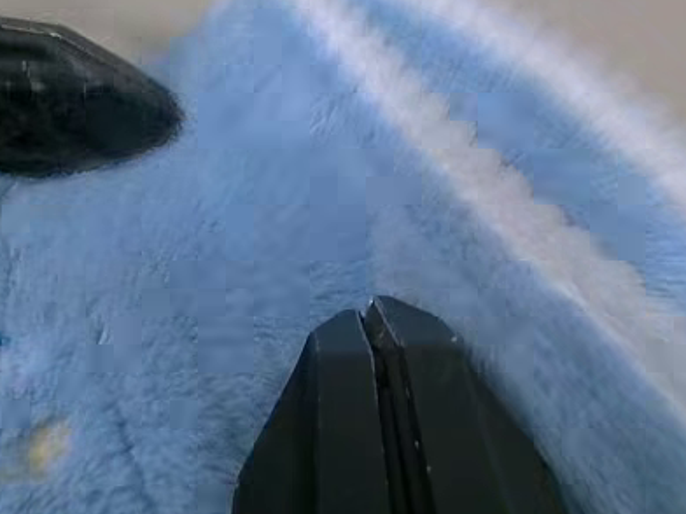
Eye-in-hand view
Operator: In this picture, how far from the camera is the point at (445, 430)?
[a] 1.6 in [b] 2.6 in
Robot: [b]
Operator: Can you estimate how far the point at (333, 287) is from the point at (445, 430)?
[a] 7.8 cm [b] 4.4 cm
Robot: [b]
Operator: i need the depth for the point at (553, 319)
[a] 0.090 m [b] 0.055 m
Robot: [a]
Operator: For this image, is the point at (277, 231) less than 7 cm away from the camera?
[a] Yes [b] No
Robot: [b]
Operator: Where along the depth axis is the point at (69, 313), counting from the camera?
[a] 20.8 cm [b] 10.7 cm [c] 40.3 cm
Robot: [b]
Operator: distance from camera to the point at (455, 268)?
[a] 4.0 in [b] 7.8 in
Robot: [a]
